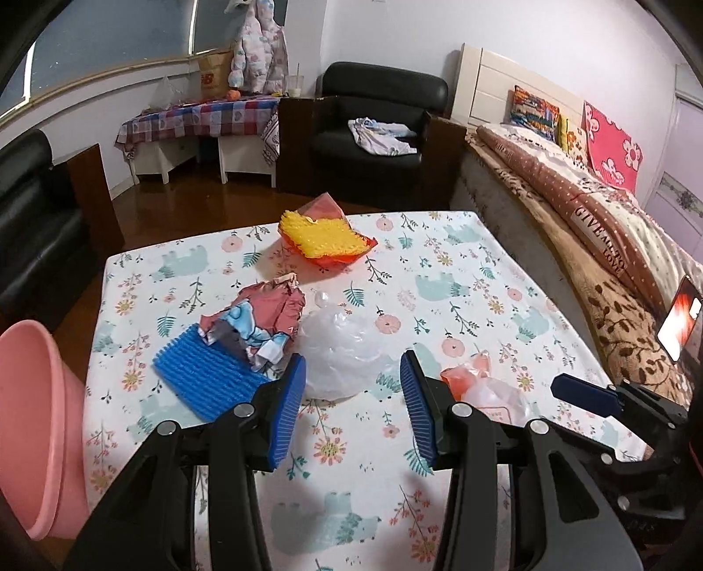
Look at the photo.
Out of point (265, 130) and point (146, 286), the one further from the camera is point (265, 130).
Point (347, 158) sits 45.9 inches from the camera.
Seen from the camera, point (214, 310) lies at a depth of 8.6 inches.
